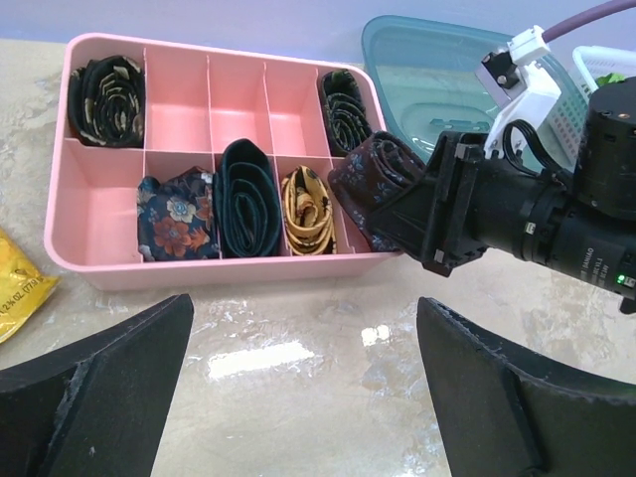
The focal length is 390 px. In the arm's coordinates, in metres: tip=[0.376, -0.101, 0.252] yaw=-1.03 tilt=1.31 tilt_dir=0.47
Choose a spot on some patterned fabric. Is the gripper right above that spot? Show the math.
Patterned fabric: pixel (383, 166)
Where the gripper would land: (241, 379)
Gap right in the picture ≈ 0.090 m
Gap up in the picture ≈ 0.160 m
Picture right, in the arm's axes = (cos(yaw), sin(yaw)) = (cos(-1.03), sin(-1.03)) = (0.515, -0.857)
Picture up, in the arm's axes = (-sin(yaw), cos(yaw)) = (0.857, 0.515)
Move = gap right × picture right + gap up × picture up = 0.090 × (0.515, -0.857) + 0.160 × (0.857, 0.515) = (0.183, 0.005) m
Goal = tip + move = (0.376, -0.101) + (0.183, 0.005) = (0.559, -0.096) m
Length of the move = √(0.183² + 0.005²) = 0.183 m
Lined up (within 0.02 m)? 0.183 ≥ 0.02, so no
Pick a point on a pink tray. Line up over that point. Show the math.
Pink tray: pixel (211, 96)
Where the gripper would land: (241, 379)
Gap right in the picture ≈ -0.067 m
Gap up in the picture ≈ 0.304 m
Picture right, in the arm's axes = (cos(yaw), sin(yaw)) = (cos(-1.03), sin(-1.03)) = (0.515, -0.857)
Picture up, in the arm's axes = (-sin(yaw), cos(yaw)) = (0.857, 0.515)
Move = gap right × picture right + gap up × picture up = -0.067 × (0.515, -0.857) + 0.304 × (0.857, 0.515) = (0.226, 0.214) m
Goal = tip + move = (0.376, -0.101) + (0.226, 0.214) = (0.602, 0.113) m
Length of the move = √(0.226² + 0.214²) = 0.311 m
Lined up before the move (within 0.02 m)? 0.311 ≥ 0.02, so no
